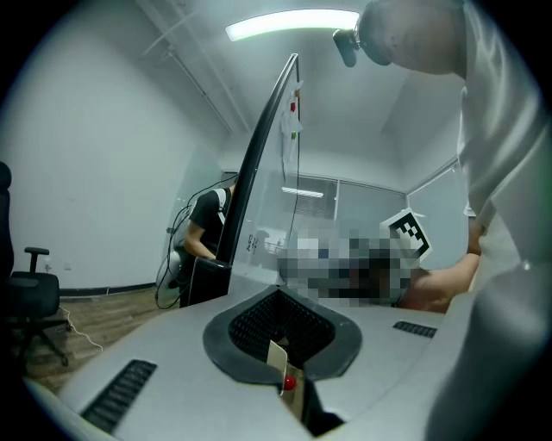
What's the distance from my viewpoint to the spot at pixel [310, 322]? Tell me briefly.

The distance from the camera to the spot at pixel [310, 322] is 0.065 metres.

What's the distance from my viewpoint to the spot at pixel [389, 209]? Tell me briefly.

The distance from the camera to the spot at pixel [389, 209] is 1.719 metres.

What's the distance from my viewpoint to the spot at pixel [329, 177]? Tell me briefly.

The distance from the camera to the spot at pixel [329, 177] is 2.001 metres.

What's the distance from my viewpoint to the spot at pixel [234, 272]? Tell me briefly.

The distance from the camera to the spot at pixel [234, 272] is 0.152 metres.

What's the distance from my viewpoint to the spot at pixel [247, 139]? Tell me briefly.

The distance from the camera to the spot at pixel [247, 139] is 2.515 metres.

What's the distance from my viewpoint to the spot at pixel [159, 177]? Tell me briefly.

The distance from the camera to the spot at pixel [159, 177] is 1.412 metres.

